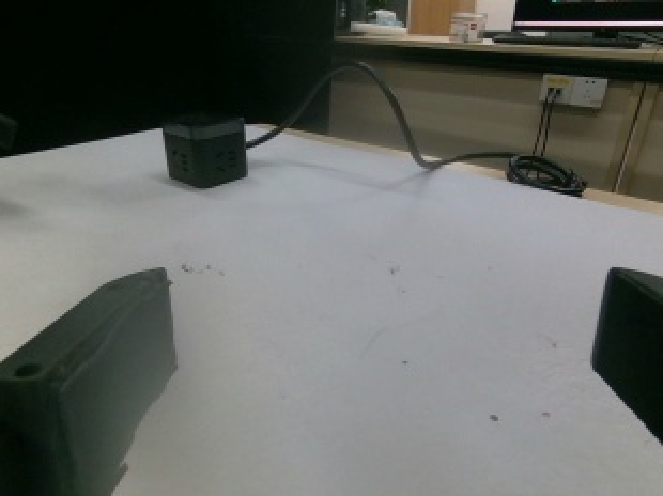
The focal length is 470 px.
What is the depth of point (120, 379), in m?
0.069
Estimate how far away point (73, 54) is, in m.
0.864
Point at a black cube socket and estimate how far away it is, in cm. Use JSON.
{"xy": [202, 135], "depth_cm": 40.5}
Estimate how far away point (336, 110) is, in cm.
178.2
